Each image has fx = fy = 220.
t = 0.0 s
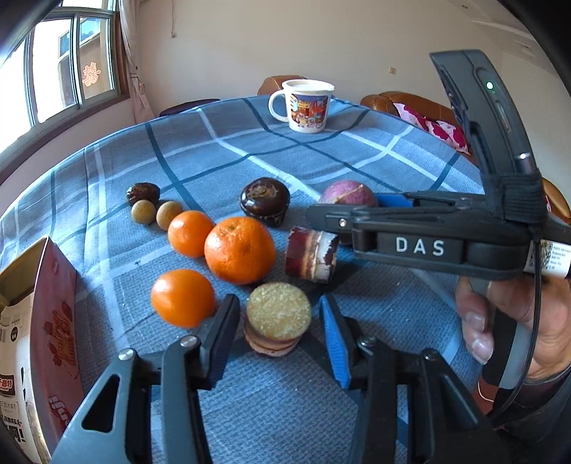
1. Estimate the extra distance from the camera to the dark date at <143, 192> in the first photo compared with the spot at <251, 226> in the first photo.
Approx. 5.0 cm
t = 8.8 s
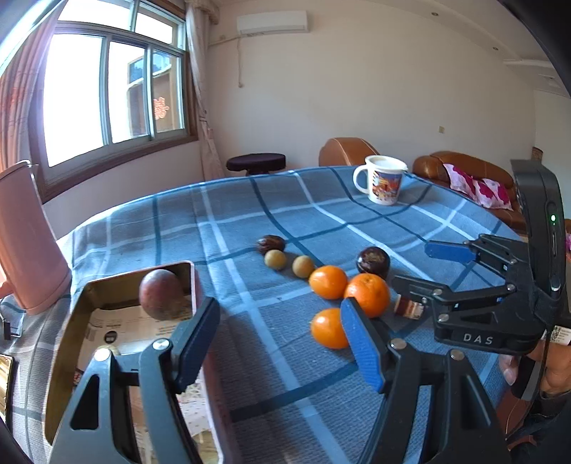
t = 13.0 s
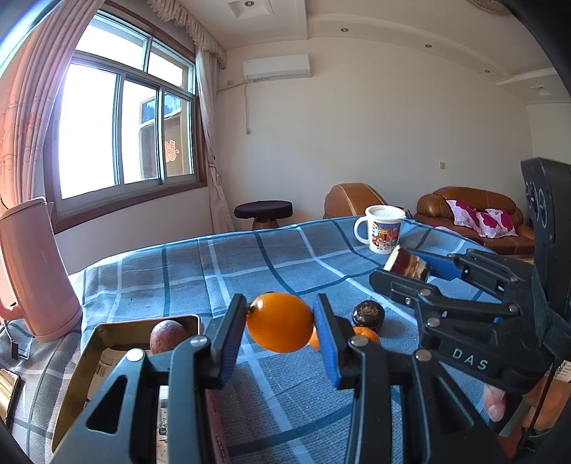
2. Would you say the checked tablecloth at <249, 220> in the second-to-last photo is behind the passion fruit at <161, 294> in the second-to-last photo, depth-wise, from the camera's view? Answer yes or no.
Yes
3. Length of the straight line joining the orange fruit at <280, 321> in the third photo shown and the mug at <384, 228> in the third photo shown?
Approx. 42.1 cm
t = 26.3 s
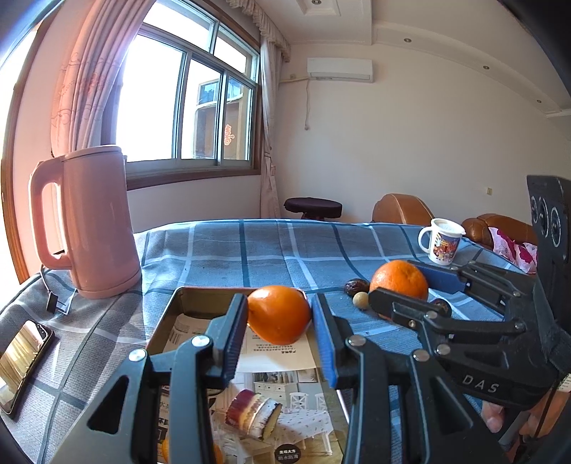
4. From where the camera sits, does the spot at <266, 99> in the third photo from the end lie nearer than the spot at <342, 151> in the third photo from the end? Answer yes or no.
No
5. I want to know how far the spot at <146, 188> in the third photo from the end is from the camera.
Approx. 137.6 cm
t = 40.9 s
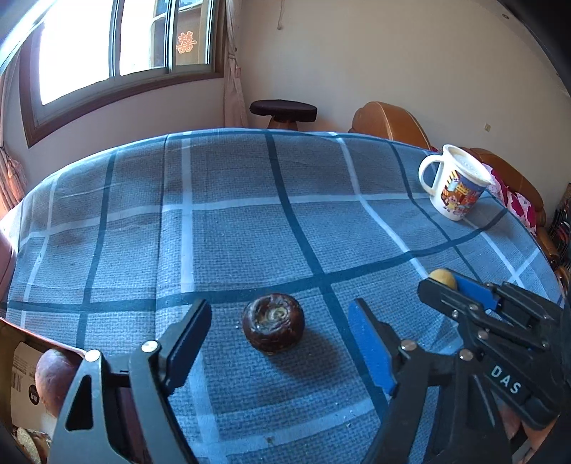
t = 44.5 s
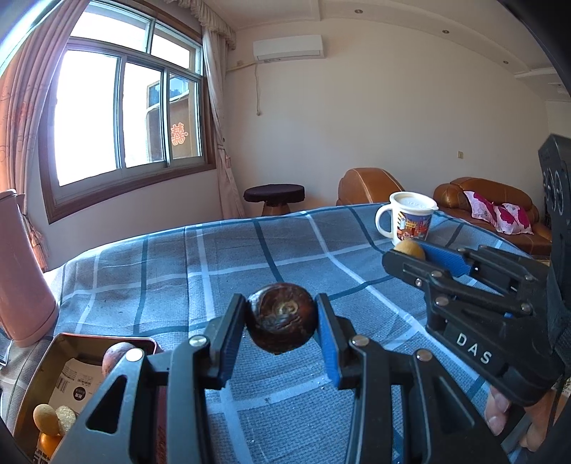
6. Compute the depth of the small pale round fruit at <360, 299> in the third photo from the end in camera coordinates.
Approx. 28.2 cm
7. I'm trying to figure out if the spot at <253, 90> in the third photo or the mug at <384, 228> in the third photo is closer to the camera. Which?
The mug at <384, 228> in the third photo
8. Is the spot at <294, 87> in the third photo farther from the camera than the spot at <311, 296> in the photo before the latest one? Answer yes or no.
Yes
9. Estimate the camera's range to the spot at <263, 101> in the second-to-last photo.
Approx. 171.2 cm
